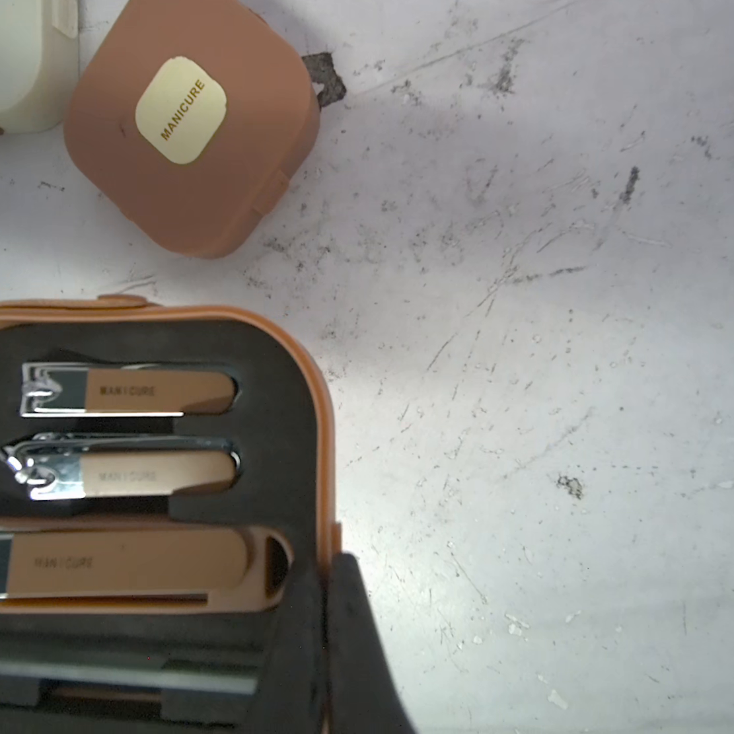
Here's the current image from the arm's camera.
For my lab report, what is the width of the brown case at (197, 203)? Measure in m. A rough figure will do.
Approximately 0.11 m
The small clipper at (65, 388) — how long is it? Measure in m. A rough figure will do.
Approximately 0.05 m
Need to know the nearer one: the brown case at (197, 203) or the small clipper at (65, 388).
The small clipper
